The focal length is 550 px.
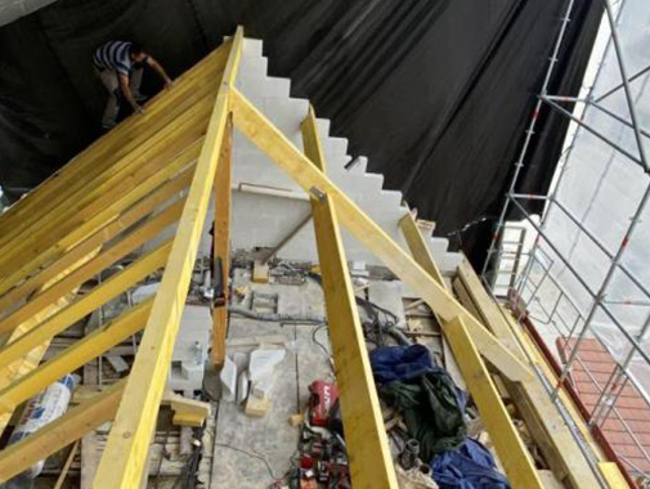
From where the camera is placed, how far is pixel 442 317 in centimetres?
361

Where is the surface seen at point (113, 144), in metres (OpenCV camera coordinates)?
(-2.10, -0.97, 5.38)

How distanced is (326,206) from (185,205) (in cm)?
124

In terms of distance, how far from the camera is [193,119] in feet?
13.6

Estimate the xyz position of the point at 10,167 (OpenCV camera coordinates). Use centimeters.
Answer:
(-431, -104, 735)

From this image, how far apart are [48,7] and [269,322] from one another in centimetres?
431

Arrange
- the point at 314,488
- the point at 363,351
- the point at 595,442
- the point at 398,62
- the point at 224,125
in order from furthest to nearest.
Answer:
the point at 398,62, the point at 595,442, the point at 314,488, the point at 224,125, the point at 363,351

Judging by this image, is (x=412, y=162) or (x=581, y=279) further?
(x=412, y=162)

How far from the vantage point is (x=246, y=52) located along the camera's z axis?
19.9 ft

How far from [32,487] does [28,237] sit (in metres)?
2.03

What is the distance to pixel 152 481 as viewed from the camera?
4530mm

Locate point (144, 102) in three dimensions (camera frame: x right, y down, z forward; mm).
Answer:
(-2206, -1708, 6702)

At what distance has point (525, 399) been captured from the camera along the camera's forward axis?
5.88 m

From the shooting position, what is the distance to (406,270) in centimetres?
356

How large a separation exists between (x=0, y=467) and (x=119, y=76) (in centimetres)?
529

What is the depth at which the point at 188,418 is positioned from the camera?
4969 mm

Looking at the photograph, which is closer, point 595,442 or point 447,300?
point 447,300

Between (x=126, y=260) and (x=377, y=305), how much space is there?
327 cm

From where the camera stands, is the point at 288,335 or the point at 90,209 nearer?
the point at 90,209

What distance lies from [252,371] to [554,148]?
195 inches

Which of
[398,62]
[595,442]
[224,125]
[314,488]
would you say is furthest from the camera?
[398,62]

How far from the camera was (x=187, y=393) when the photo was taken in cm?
524

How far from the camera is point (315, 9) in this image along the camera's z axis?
653 centimetres
